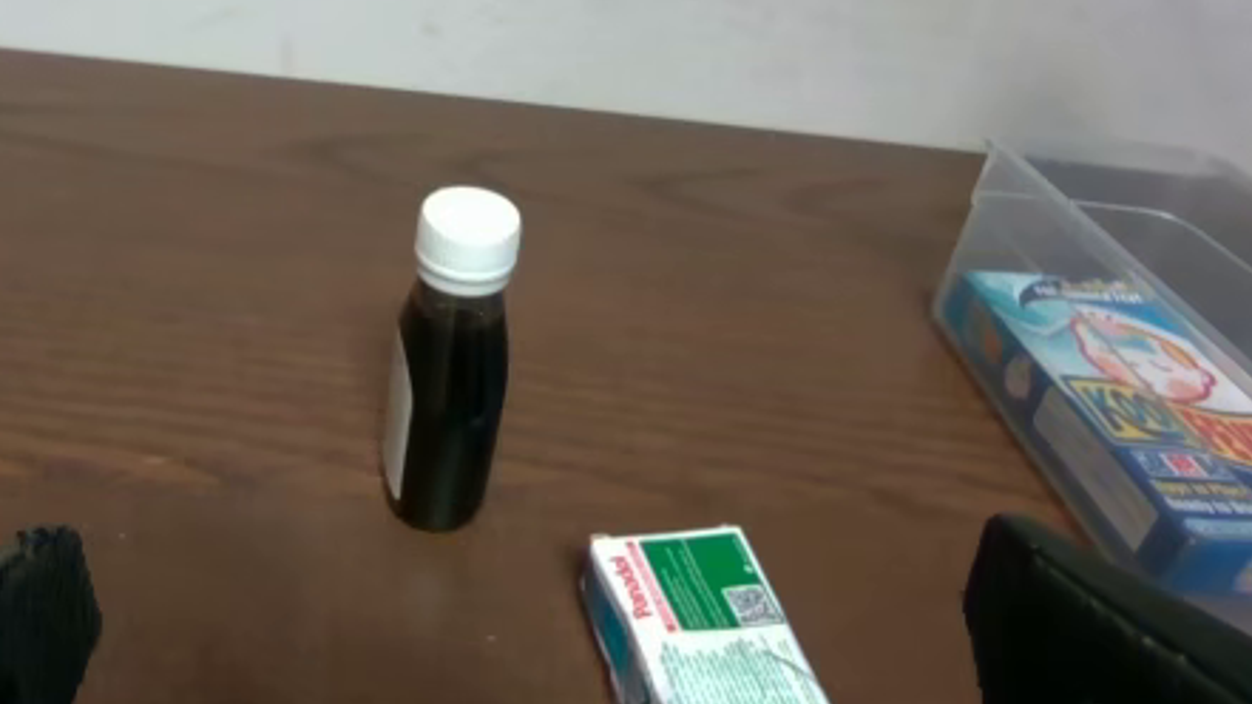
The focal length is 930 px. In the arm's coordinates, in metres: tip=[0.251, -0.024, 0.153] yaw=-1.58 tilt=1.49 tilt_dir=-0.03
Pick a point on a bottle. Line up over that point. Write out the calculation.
Bottle: pixel (449, 370)
Going straight down, the gripper lands: below the image
Error right in the image: about 0.001 m
Error up in the image: about 0.153 m
Image right, in the arm's axes = (cos(yaw), sin(yaw)) = (cos(-1.58), sin(-1.58)) = (-0.009, -1.000)
Image up, in the arm's axes = (-sin(yaw), cos(yaw)) = (1.000, -0.009)
Move = error right * image right + error up * image up = 0.001 * (-0.009, -1.000) + 0.153 * (1.000, -0.009) = (0.153, -0.002) m
Goal = tip + move = (0.251, -0.024) + (0.153, -0.002) = (0.404, -0.026) m
Length of the move = sqrt(0.153^2 + (-0.002)^2) = 0.153 m
Lined up before moving (within 0.02 m)? 0.153 >= 0.02, so no
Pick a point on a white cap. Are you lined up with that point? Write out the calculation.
White cap: pixel (467, 239)
Going straight down, the gripper lands: below the image
Error right in the image: about 0.000 m
Error up in the image: about 0.158 m
Image right, in the arm's axes = (cos(yaw), sin(yaw)) = (cos(-1.58), sin(-1.58)) = (-0.009, -1.000)
Image up, in the arm's axes = (-sin(yaw), cos(yaw)) = (1.000, -0.009)
Move = error right * image right + error up * image up = 0.000 * (-0.009, -1.000) + 0.158 * (1.000, -0.009) = (0.158, -0.001) m
Goal = tip + move = (0.251, -0.024) + (0.158, -0.001) = (0.409, -0.025) m
Length of the move = sqrt(0.158^2 + (-0.001)^2) = 0.158 m
Lined up (within 0.02 m)? 0.158 >= 0.02, so no
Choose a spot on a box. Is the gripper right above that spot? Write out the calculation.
Box: pixel (714, 679)
Going straight down, the gripper lands: below the image
Error right in the image: about 0.079 m
Error up in the image: about 0.084 m
Image right, in the arm's axes = (cos(yaw), sin(yaw)) = (cos(-1.58), sin(-1.58)) = (-0.009, -1.000)
Image up, in the arm's axes = (-sin(yaw), cos(yaw)) = (1.000, -0.009)
Move = error right * image right + error up * image up = 0.079 * (-0.009, -1.000) + 0.084 * (1.000, -0.009) = (0.083, -0.080) m
Goal = tip + move = (0.251, -0.024) + (0.083, -0.080) = (0.334, -0.104) m
Length of the move = sqrt(0.083^2 + (-0.080)^2) = 0.115 m
Lined up (within 0.02 m)? 0.115 >= 0.02, so no
